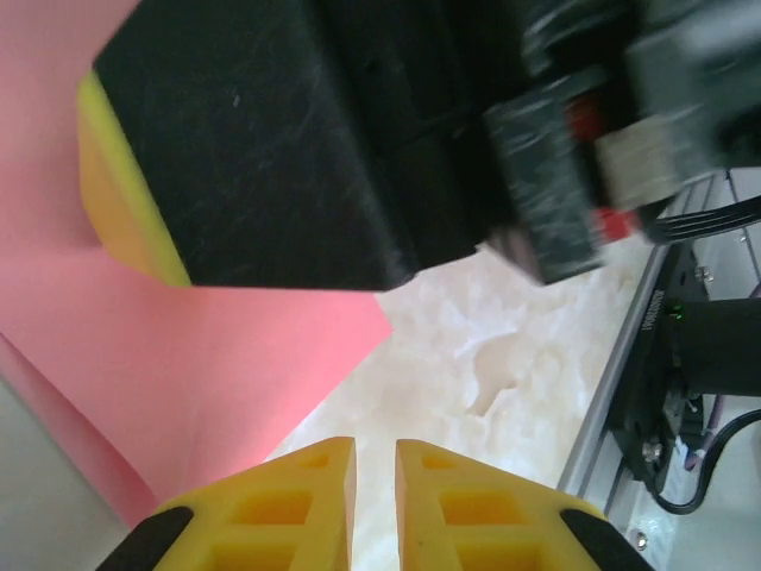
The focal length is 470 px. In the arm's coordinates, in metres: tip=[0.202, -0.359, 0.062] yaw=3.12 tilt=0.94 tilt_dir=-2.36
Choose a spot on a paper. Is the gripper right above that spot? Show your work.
Paper: at (192, 381)
Where the gripper would land: (258, 434)
Gap right in the picture: about -0.019 m
Gap up in the picture: about 0.015 m
Picture right, in the arm's axes = (cos(yaw), sin(yaw)) = (cos(3.12), sin(3.12)) = (-1.000, 0.022)
Picture up, in the arm's axes = (-sin(yaw), cos(yaw)) = (-0.022, -1.000)
Move = gap right * picture right + gap up * picture up = -0.019 * (-1.000, 0.022) + 0.015 * (-0.022, -1.000) = (0.019, -0.015) m
Goal = tip + move = (0.202, -0.359) + (0.019, -0.015) = (0.221, -0.374) m
Distance to move = sqrt(0.019^2 + (-0.015)^2) = 0.024 m
Lined up (within 0.02 m)? 0.024 >= 0.02, so no
